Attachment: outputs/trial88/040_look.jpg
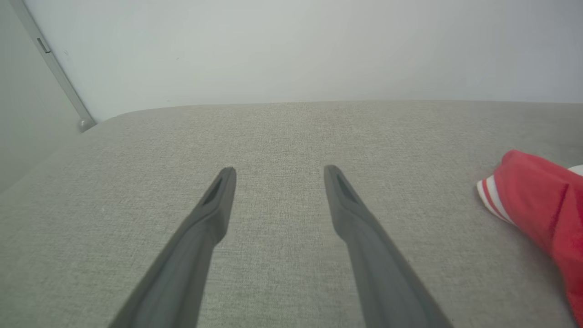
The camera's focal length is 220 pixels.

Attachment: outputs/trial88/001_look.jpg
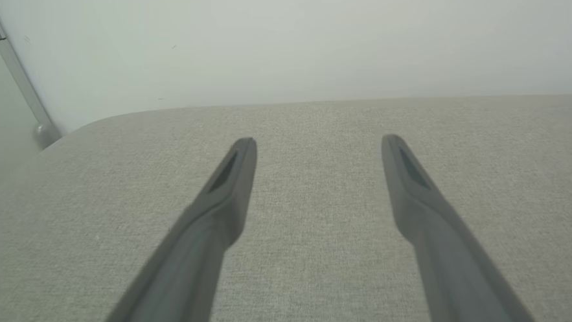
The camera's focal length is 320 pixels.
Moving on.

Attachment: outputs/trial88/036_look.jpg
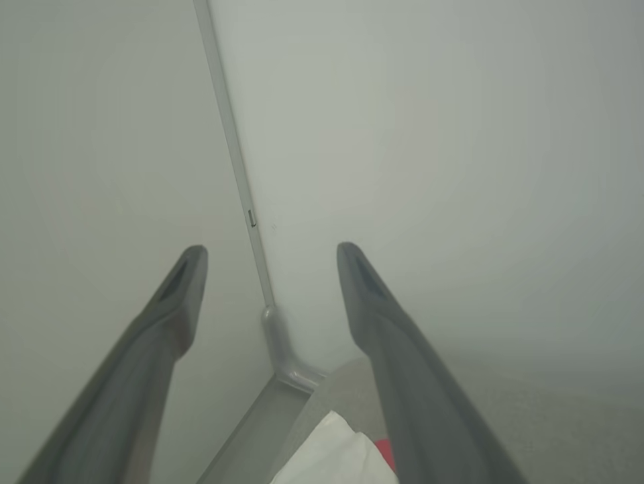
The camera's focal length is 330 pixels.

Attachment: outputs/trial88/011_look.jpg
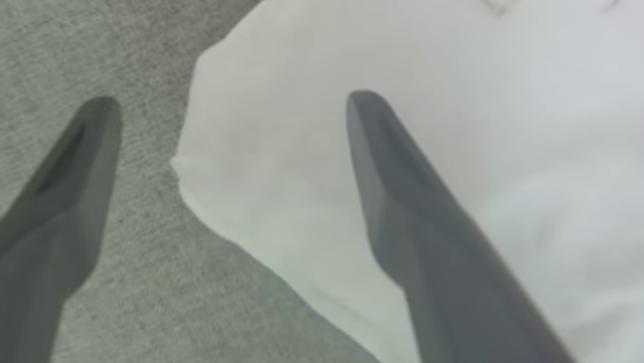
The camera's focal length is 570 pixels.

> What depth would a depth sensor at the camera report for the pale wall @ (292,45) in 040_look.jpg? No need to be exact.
51 centimeters
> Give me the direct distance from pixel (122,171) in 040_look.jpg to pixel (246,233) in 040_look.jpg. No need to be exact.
18 centimeters
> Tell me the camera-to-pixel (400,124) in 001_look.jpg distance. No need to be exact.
37 centimeters
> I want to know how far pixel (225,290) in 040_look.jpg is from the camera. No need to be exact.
15 centimeters
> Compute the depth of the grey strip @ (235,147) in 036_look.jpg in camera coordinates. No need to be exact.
56 centimeters
